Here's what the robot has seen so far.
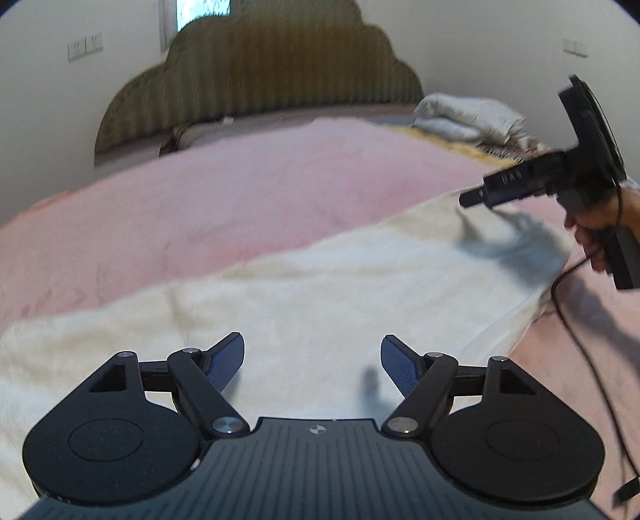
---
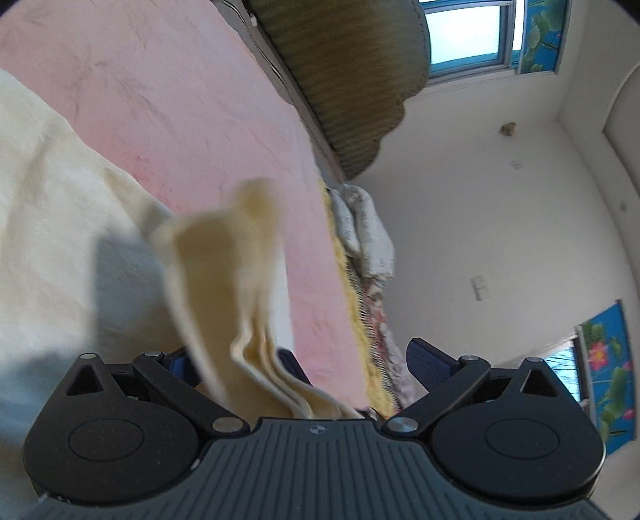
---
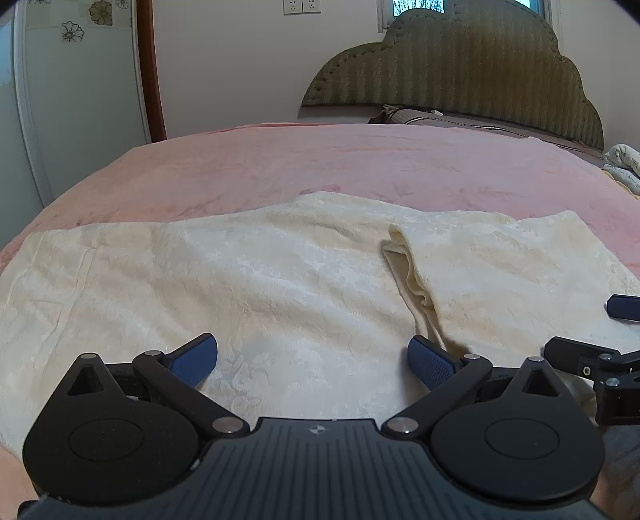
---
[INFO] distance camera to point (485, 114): 120.5 centimeters.
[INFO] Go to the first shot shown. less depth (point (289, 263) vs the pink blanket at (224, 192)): Point (289, 263).
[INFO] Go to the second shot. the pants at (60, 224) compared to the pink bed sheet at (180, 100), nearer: The pants.
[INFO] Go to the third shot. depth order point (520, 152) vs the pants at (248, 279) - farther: Point (520, 152).
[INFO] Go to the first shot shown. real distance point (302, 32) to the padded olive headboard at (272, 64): 25.1 centimeters.
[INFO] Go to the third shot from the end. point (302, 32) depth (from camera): 115.5 centimeters.
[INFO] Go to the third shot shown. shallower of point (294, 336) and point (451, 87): Point (294, 336).
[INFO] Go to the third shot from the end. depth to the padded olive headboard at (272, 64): 117.9 centimeters.
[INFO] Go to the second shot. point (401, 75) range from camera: 134.6 centimeters.
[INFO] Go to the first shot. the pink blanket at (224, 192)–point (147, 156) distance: 107.4 centimeters.
